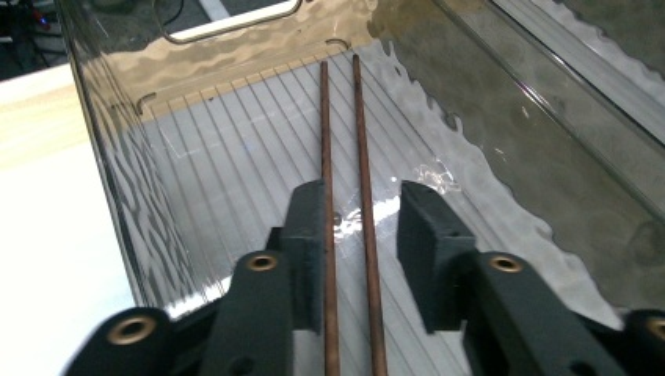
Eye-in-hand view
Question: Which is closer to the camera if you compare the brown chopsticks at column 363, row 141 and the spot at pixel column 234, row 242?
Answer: The spot at pixel column 234, row 242

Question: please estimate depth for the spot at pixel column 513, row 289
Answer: 6.2 cm

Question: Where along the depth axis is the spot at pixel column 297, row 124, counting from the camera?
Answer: 21.0 cm

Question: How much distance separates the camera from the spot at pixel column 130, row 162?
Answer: 14.3 cm

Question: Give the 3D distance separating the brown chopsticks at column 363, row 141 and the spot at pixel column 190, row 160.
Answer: 10.1 cm

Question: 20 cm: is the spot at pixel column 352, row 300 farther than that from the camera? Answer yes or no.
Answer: No

